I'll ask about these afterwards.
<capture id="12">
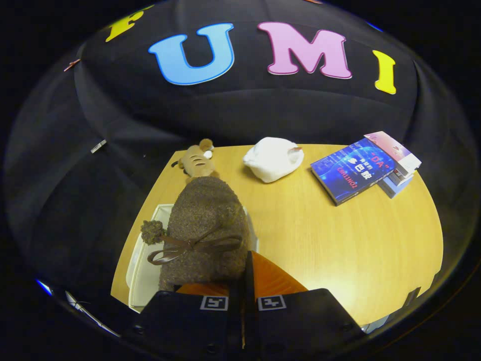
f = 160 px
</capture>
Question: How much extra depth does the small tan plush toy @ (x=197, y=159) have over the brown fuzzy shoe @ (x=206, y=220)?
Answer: around 432mm

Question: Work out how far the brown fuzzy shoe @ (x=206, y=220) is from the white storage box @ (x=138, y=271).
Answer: around 238mm

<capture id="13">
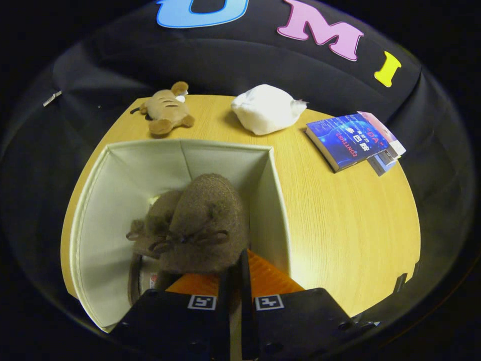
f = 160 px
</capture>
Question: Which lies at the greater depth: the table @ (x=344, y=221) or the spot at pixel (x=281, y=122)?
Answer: the spot at pixel (x=281, y=122)

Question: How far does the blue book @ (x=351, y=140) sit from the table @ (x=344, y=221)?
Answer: around 261mm

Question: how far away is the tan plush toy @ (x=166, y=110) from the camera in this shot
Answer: around 339mm

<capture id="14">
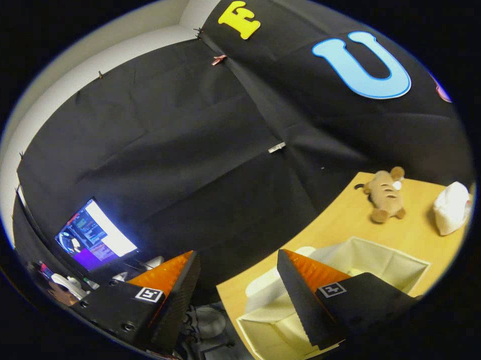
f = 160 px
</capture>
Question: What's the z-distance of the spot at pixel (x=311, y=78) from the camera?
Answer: around 506mm

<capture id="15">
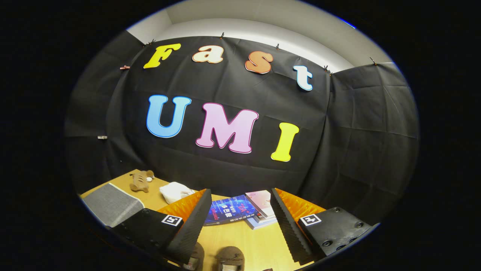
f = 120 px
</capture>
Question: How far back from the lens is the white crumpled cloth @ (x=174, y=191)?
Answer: around 484mm

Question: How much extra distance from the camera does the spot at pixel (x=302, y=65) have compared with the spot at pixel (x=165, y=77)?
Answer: around 121mm

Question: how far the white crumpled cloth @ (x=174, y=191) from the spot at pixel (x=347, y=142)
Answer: around 1118mm

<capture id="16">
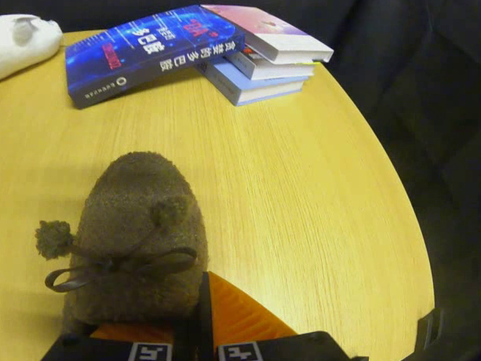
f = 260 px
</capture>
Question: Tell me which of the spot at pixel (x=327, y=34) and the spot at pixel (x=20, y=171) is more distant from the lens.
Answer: the spot at pixel (x=327, y=34)

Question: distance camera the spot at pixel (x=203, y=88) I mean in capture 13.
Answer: around 520mm

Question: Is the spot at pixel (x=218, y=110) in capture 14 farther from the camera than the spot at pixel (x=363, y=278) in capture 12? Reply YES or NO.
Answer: YES

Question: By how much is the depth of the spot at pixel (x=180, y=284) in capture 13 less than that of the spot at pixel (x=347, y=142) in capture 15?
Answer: 566mm

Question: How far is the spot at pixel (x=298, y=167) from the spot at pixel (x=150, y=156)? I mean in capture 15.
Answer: around 1112mm

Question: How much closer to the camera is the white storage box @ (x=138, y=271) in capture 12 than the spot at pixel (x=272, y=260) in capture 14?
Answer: 227mm

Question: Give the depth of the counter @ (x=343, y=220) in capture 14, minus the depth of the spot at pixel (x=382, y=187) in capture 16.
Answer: 80mm

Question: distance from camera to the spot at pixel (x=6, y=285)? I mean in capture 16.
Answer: around 148mm

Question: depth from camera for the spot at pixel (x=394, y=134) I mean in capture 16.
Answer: around 718mm

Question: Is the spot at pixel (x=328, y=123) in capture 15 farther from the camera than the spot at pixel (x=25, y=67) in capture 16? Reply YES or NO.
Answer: YES

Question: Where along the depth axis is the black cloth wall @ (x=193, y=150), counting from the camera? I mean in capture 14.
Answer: around 752mm

